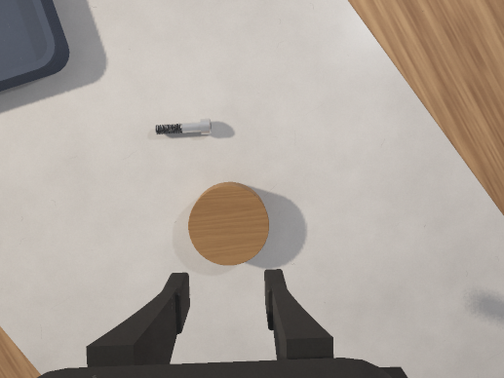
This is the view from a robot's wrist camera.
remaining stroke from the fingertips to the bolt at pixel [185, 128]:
11.4 cm
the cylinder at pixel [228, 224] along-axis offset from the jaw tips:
10.4 cm
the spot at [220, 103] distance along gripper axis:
12.4 cm
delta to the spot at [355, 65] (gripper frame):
9.6 cm to the right; 12.1 cm up; 12.6 cm forward
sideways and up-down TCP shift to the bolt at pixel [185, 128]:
3.8 cm to the left; 7.1 cm up
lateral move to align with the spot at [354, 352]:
9.9 cm to the right
